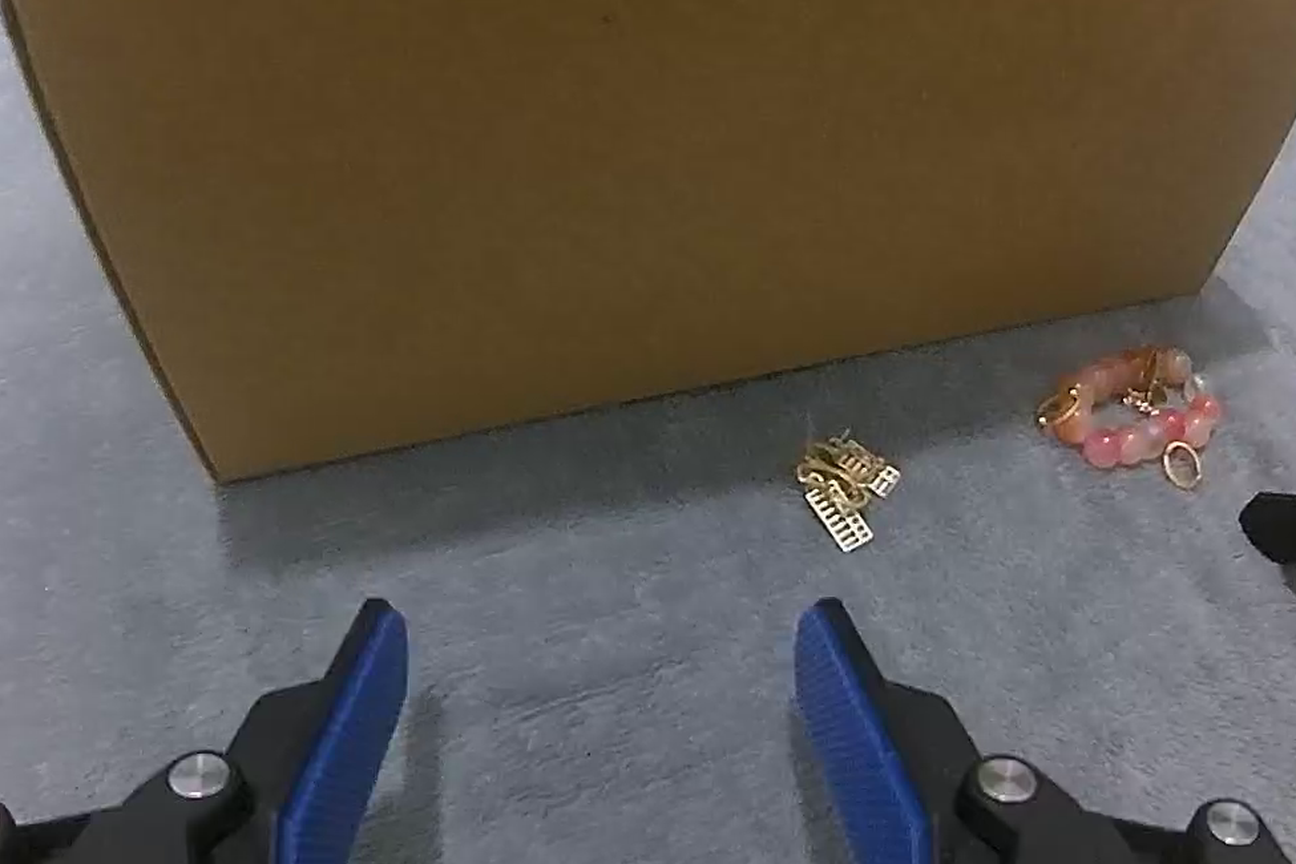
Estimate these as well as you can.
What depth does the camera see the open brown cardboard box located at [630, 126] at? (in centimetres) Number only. 12.2
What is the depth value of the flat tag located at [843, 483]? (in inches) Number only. 6.5
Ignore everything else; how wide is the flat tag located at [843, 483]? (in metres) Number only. 0.018
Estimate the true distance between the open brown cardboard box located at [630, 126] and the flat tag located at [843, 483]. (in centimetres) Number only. 8.7
